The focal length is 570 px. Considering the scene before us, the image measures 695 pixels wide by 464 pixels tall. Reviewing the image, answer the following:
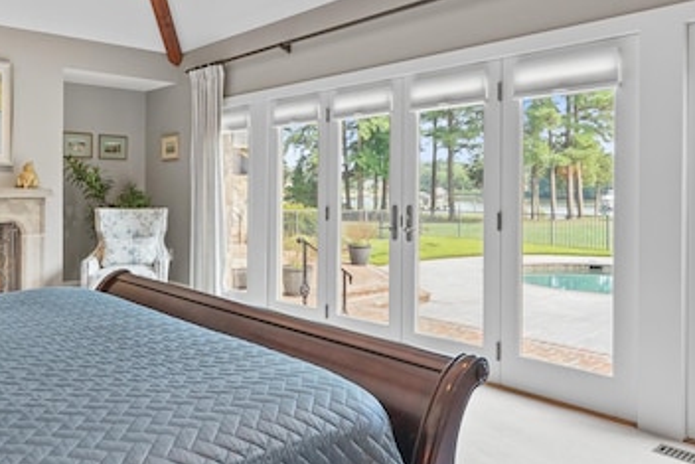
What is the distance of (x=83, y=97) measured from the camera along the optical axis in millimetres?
5908

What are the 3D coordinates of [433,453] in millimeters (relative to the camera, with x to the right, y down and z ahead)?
(182, 496, 1394)

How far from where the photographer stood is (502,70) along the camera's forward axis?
11.7 feet

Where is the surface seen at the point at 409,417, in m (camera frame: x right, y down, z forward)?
(0.14, 0.44, 1.45)

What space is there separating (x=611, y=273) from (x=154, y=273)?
12.8ft

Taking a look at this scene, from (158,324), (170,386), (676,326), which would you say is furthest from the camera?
(676,326)

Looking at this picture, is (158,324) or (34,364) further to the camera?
(158,324)

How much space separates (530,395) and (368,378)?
2.33 metres

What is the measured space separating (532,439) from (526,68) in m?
2.00

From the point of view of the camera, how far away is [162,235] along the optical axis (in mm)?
5555

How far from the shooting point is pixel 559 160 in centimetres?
346

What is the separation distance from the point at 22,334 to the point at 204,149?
159 inches

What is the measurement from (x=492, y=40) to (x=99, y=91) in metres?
4.43

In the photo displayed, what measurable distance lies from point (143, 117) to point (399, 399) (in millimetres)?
5829

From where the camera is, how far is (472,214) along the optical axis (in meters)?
3.79

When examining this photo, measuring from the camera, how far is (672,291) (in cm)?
307

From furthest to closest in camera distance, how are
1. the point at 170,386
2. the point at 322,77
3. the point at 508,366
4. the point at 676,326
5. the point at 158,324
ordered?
the point at 322,77 → the point at 508,366 → the point at 676,326 → the point at 158,324 → the point at 170,386

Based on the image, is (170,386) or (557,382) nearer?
(170,386)

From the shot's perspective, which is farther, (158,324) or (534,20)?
(534,20)

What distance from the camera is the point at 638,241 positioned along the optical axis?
3167 millimetres

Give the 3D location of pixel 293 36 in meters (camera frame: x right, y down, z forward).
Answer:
(-0.47, -1.66, 4.73)

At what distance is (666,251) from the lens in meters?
3.07

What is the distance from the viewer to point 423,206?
4050mm
